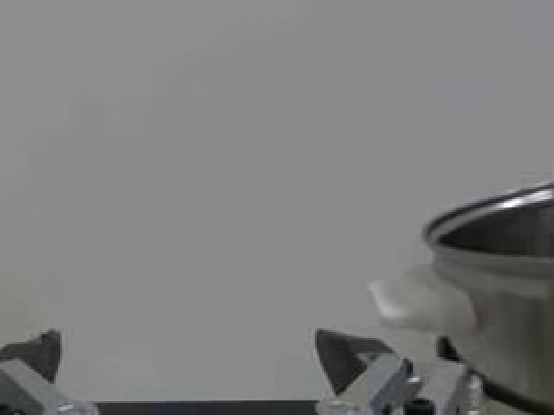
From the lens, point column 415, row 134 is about 672 mm away.
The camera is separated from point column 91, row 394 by 693 mm.
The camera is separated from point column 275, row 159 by 668 mm.
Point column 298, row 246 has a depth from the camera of 682 mm.
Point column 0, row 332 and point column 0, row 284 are 56 mm apart.
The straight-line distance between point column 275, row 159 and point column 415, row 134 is 142 mm.
